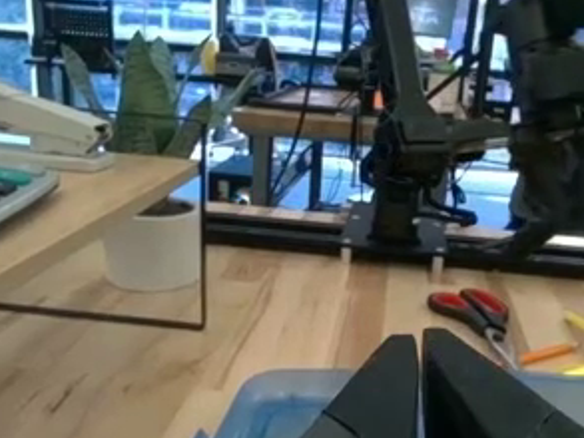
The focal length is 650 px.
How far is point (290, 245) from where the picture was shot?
30.83 inches

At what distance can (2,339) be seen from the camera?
538 millimetres

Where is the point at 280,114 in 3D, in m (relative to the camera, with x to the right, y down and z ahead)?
(-0.033, -0.342, 2.158)

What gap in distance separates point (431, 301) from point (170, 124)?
0.983ft

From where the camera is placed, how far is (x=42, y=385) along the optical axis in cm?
47.2

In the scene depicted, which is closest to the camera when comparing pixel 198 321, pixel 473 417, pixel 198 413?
pixel 473 417

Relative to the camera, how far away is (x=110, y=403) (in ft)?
1.481

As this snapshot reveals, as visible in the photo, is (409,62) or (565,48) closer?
(565,48)

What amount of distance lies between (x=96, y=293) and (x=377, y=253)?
31.0cm

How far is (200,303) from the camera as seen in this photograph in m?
0.576

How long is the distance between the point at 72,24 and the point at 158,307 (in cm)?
416.3

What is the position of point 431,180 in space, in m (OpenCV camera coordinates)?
(0.162, -0.044, 0.735)

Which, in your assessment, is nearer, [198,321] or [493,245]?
[198,321]

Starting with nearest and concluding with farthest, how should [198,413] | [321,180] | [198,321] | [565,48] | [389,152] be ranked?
[198,413], [565,48], [198,321], [389,152], [321,180]

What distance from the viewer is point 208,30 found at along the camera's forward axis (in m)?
4.227

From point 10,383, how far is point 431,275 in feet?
1.432

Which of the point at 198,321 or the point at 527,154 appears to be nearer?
the point at 527,154

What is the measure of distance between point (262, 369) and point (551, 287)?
1.223 ft

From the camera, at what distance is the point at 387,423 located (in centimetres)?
7.0

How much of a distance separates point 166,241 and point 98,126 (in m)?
0.187

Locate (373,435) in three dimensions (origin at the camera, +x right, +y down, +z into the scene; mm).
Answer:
(9, 23, 67)

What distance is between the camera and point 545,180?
1.722ft

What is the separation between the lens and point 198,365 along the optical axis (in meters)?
0.508
